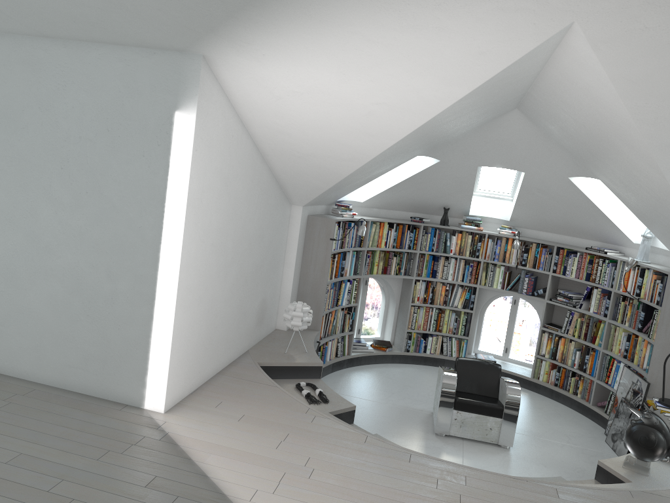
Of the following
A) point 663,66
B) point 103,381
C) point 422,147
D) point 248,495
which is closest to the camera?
point 663,66

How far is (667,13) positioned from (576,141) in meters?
2.79

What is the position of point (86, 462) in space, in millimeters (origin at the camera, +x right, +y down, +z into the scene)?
(-1508, 1387, 3522)

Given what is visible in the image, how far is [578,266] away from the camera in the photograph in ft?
24.8

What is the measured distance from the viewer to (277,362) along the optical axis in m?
5.72

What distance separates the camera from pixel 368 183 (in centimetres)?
777

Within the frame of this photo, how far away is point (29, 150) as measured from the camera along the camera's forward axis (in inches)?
172

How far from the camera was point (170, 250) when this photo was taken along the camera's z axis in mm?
4181

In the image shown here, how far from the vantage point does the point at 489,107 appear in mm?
5087

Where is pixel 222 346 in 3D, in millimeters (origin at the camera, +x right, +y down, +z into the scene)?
(-1017, 1020, 5255)

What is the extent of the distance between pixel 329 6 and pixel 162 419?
120 inches

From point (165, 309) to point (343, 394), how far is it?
3.33 m

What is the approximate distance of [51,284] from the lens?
174 inches

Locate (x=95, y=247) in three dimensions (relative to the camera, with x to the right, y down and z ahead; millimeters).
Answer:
(-1785, 103, 4316)

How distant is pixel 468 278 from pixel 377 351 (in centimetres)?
167

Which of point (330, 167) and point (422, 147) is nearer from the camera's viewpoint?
point (330, 167)

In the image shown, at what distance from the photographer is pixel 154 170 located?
4.16 metres

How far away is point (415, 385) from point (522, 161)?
124 inches

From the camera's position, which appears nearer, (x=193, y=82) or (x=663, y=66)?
(x=663, y=66)

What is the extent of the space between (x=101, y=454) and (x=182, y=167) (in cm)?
195

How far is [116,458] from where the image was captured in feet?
11.9

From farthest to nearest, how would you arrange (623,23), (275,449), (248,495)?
1. (275,449)
2. (248,495)
3. (623,23)

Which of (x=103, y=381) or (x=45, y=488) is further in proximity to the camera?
(x=103, y=381)
